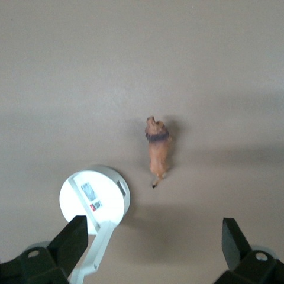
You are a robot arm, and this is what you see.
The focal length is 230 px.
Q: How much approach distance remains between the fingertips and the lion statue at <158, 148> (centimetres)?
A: 17cm
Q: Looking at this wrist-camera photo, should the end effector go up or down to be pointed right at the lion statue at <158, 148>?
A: up
